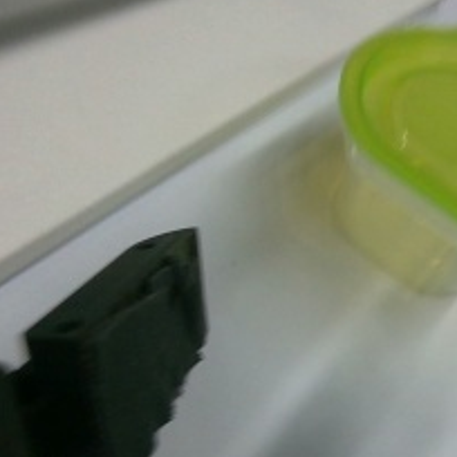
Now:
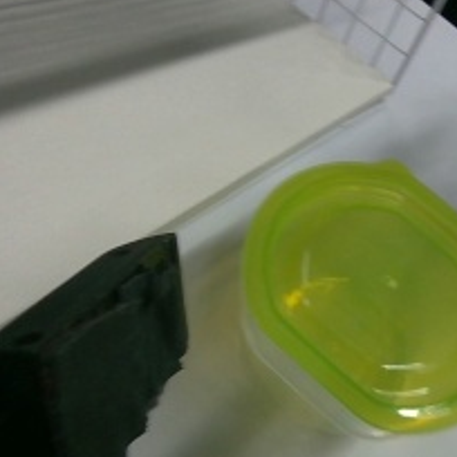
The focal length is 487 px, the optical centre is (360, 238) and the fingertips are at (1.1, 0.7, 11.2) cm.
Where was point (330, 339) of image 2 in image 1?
[436, 173]
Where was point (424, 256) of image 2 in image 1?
out of view
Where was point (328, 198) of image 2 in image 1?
[407, 57]
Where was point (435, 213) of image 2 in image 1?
out of view
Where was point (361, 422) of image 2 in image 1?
out of view
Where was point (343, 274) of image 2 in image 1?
[434, 127]
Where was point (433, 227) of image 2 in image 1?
out of view
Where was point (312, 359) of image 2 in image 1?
[421, 179]
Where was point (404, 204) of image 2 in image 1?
out of view
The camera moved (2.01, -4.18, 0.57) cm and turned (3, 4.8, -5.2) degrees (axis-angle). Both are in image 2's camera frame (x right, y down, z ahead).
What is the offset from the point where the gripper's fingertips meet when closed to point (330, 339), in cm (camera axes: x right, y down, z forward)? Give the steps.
In image 1: (436, 173)
Lens distortion: small
Corrected for the turn = (436, 173) rotated by (-3, -4.8, 5.2) degrees = (399, 204)
Shift in y = 204 - 339 = -135 px
Pixels from centre = 204 - 238 = -34 px
Depth = (focal length * move down - pixels from centre * move ahead) / shift = (487 * (-4.18) - (-34) * 0.57) / (-135) = (-2035.66 - (-19.38)) / (-135) = -2016.28 / (-135) = 14.9 cm
Right of the camera = (x - centre x) * depth / focal length = (330 - 360) * 14.9 / 487 = -0.9 cm
Down from the camera = (y - centre y) * depth / focal length = (339 - 238) * 14.9 / 487 = 3.1 cm
Offset = (right, down, depth) - fingertips = (-0.9, 3.1, 14.9) - (1.1, 0.7, 11.2) = (-2.0, 2.4, 3.7) cm
If I closed now, would that point be between the fingertips? no
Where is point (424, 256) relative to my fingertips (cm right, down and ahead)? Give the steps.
In image 1: out of view, so can't triangulate
Estimated depth ≈ 18.5 cm
Right of the camera = (x - centre x) * depth / focal length = (424 - 360) * 18.5 / 487 = 2.4 cm
Down from the camera = (y - centre y) * depth / focal length = (256 - 238) * 18.5 / 487 = 0.7 cm
Offset = (right, down, depth) - fingertips = (2.4, 0.7, 18.5) - (1.1, 0.7, 11.2) = (1.3, 0.0, 7.3) cm
If I closed now, would that point be between the fingertips? no
